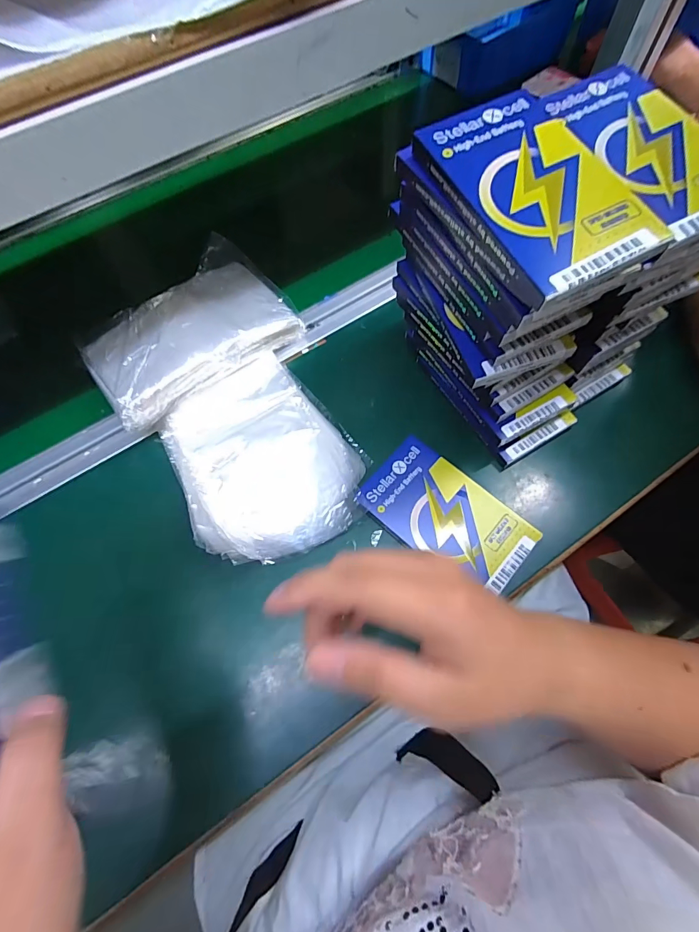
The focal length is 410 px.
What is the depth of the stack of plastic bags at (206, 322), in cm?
39.1
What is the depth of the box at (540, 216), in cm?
22.3
